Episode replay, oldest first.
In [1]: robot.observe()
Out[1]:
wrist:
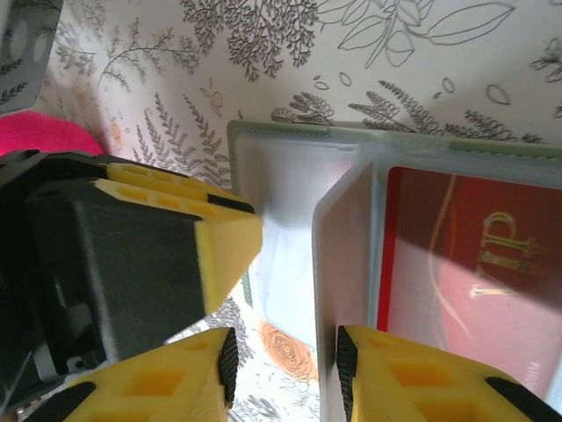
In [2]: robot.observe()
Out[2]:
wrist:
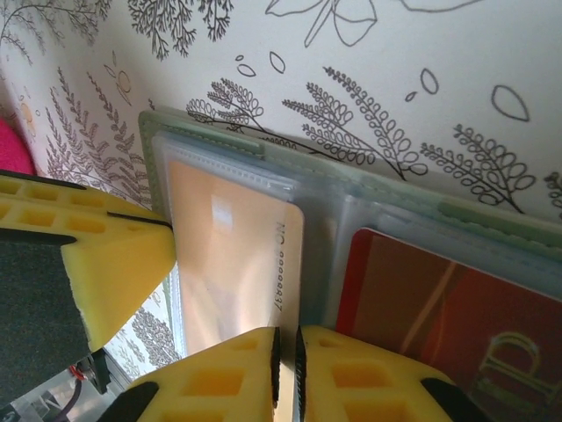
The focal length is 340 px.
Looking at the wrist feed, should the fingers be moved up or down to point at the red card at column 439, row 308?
up
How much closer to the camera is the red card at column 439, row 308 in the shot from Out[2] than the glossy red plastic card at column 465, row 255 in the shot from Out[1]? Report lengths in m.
0.038 meters
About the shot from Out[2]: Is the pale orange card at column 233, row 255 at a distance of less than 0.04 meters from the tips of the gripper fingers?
yes
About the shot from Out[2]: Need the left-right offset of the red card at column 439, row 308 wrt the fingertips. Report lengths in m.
right 0.029 meters
